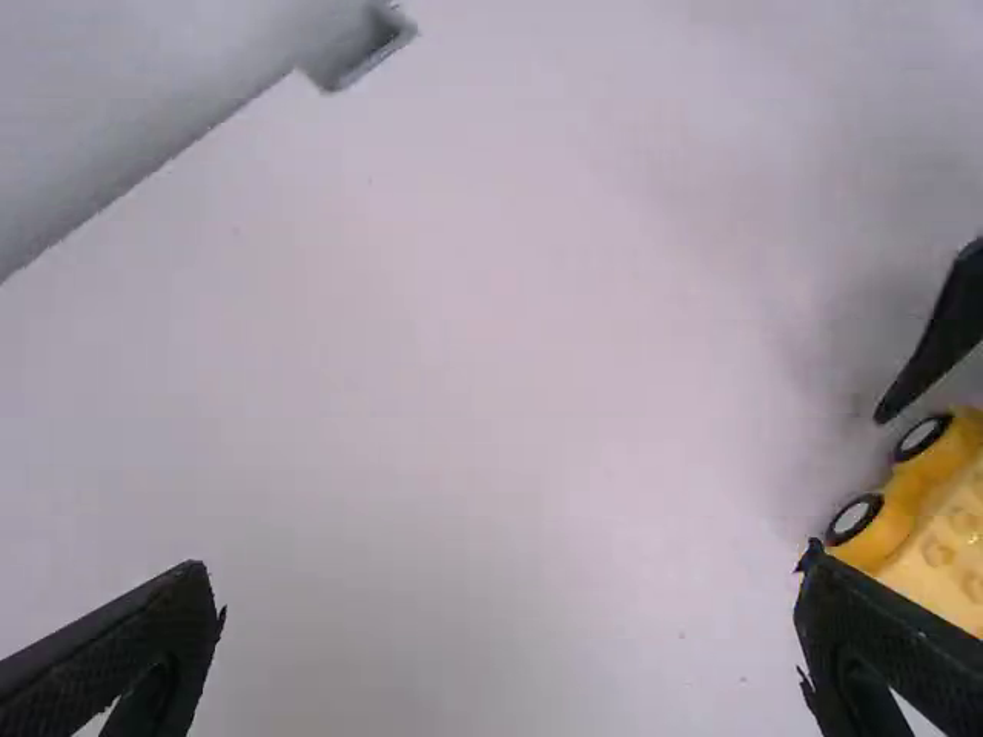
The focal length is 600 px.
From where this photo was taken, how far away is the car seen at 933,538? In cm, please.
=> 21.3 centimetres
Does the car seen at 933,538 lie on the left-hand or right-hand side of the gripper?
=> right
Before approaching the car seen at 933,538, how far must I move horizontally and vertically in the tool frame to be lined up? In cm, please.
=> right: 15.3 centimetres / down: 7.4 centimetres
